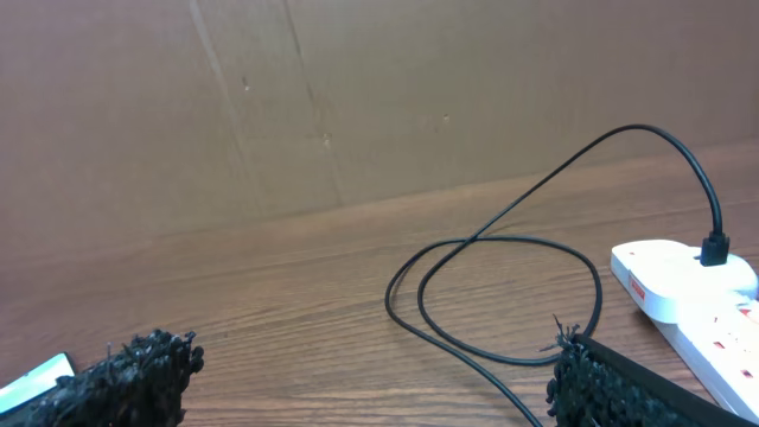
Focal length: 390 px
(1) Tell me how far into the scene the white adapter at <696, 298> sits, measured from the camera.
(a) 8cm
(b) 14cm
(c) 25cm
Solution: c
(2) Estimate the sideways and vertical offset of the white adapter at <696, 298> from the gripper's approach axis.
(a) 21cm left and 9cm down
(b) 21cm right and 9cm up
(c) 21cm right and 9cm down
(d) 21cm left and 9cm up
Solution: c
